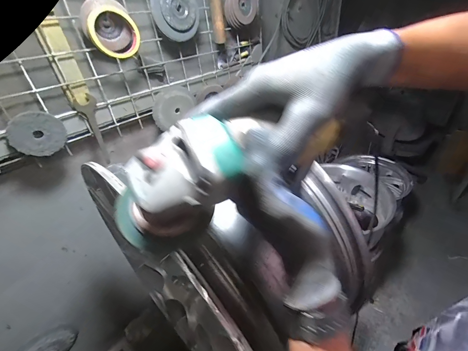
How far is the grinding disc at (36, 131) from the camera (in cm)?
47.1
